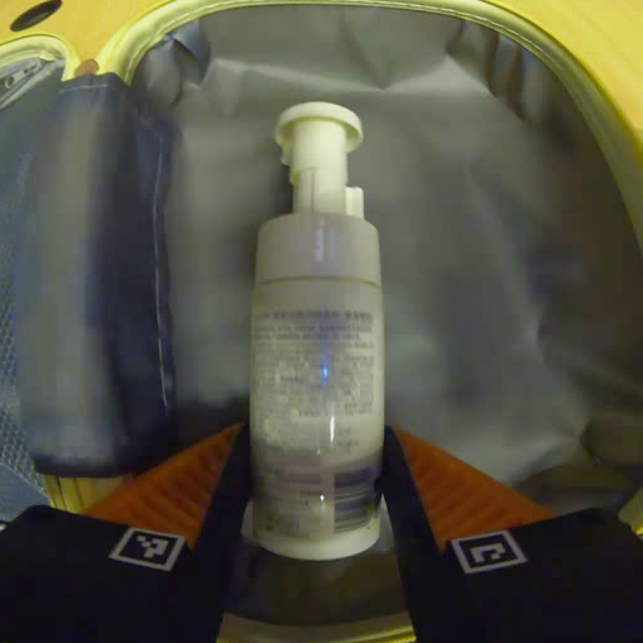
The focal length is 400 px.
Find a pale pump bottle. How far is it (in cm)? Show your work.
Location: (316, 293)
Edges: (252, 330), (383, 330)
Size in pixels = 383 - 252 = 131 px
Actual size ≈ 4.0 cm
Depth = focal length * actual size / size in pixels = 400 * 4.0 / 131 = 12.2 cm
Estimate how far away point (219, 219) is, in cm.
17.0
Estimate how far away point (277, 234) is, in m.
0.121
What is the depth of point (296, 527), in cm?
9.9
